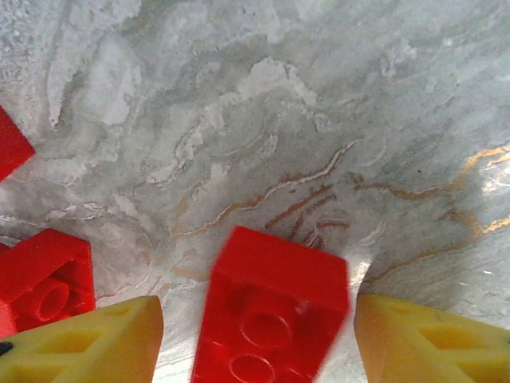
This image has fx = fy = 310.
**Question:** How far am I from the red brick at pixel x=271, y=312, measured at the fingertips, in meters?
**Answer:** 0.026

